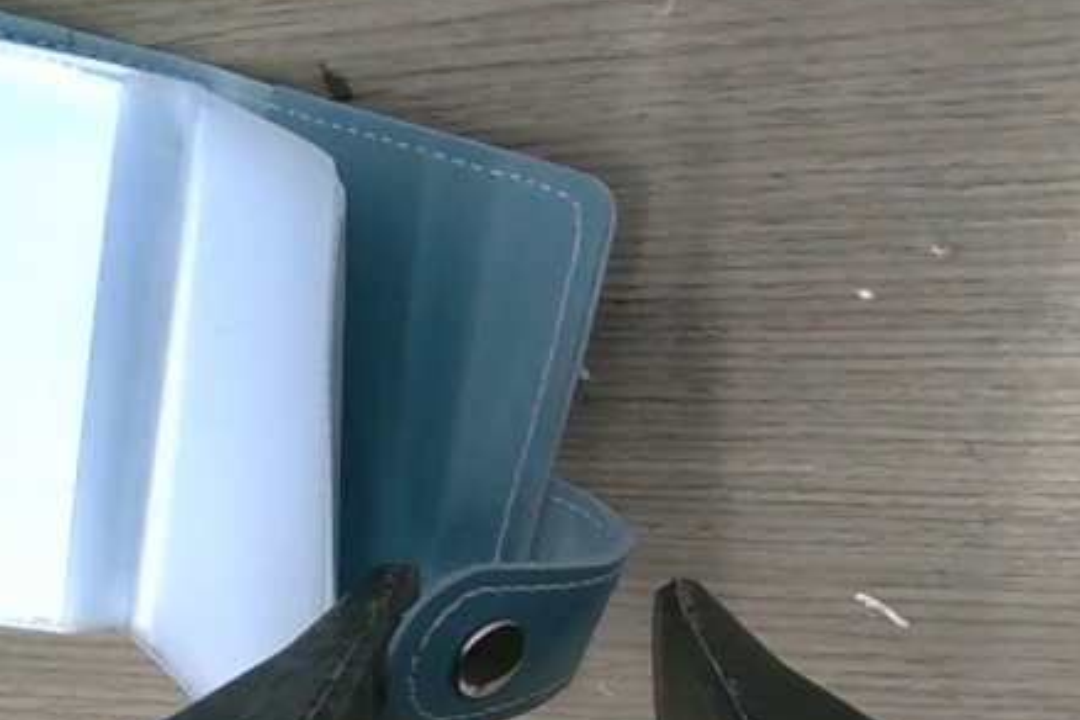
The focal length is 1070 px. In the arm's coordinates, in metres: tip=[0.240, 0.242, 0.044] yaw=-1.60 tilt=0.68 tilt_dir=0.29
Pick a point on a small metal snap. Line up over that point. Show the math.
Small metal snap: at (486, 662)
Going straight down, the gripper lands at: (534, 602)
Gap right in the picture: about 0.000 m
Gap up in the picture: about 0.001 m
Picture right, in the arm's axes = (cos(yaw), sin(yaw)) = (cos(-1.60), sin(-1.60)) = (-0.029, -1.000)
Picture up, in the arm's axes = (-sin(yaw), cos(yaw)) = (1.000, -0.029)
Move = gap right * picture right + gap up * picture up = 0.000 * (-0.029, -1.000) + 0.001 * (1.000, -0.029) = (0.001, 0.000) m
Target = tip + move = (0.240, 0.242) + (0.001, 0.000) = (0.241, 0.242) m
Distance to move = sqrt(0.001^2 + 0.000^2) = 0.001 m
Lined up to begin with (within 0.02 m)? 0.001 < 0.02, so yes
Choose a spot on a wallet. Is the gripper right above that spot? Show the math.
Wallet: at (247, 417)
Going straight down, the gripper lands at: (534, 602)
Gap right in the picture: about -0.046 m
Gap up in the picture: about 0.023 m
Picture right, in the arm's axes = (cos(yaw), sin(yaw)) = (cos(-1.60), sin(-1.60)) = (-0.029, -1.000)
Picture up, in the arm's axes = (-sin(yaw), cos(yaw)) = (1.000, -0.029)
Move = gap right * picture right + gap up * picture up = -0.046 * (-0.029, -1.000) + 0.023 * (1.000, -0.029) = (0.024, 0.045) m
Target = tip + move = (0.240, 0.242) + (0.024, 0.045) = (0.264, 0.287) m
Distance to move = sqrt(0.024^2 + 0.045^2) = 0.051 m
Lined up (within 0.02 m)? 0.051 >= 0.02, so no
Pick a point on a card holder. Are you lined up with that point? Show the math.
Card holder: at (482, 225)
Going straight down, the gripper lands at: (534, 602)
Gap right in the picture: about -0.012 m
Gap up in the picture: about 0.051 m
Picture right, in the arm's axes = (cos(yaw), sin(yaw)) = (cos(-1.60), sin(-1.60)) = (-0.029, -1.000)
Picture up, in the arm's axes = (-sin(yaw), cos(yaw)) = (1.000, -0.029)
Move = gap right * picture right + gap up * picture up = -0.012 * (-0.029, -1.000) + 0.051 * (1.000, -0.029) = (0.051, 0.011) m
Target = tip + move = (0.240, 0.242) + (0.051, 0.011) = (0.291, 0.253) m
Distance to move = sqrt(0.051^2 + 0.011^2) = 0.052 m
Lined up (within 0.02 m)? 0.052 >= 0.02, so no
